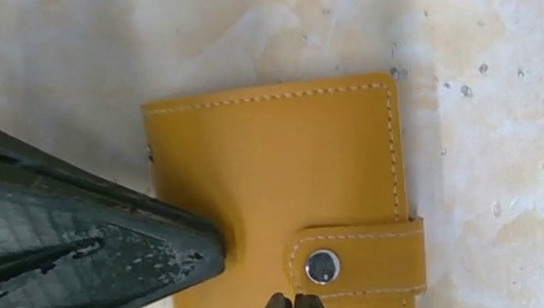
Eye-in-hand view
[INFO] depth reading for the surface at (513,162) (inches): 6.5
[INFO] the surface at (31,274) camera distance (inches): 5.9
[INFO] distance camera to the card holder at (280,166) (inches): 6.7
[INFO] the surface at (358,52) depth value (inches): 6.9
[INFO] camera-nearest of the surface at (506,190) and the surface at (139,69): surface at (506,190)
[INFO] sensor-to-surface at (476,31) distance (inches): 6.5
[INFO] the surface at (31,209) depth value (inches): 5.7
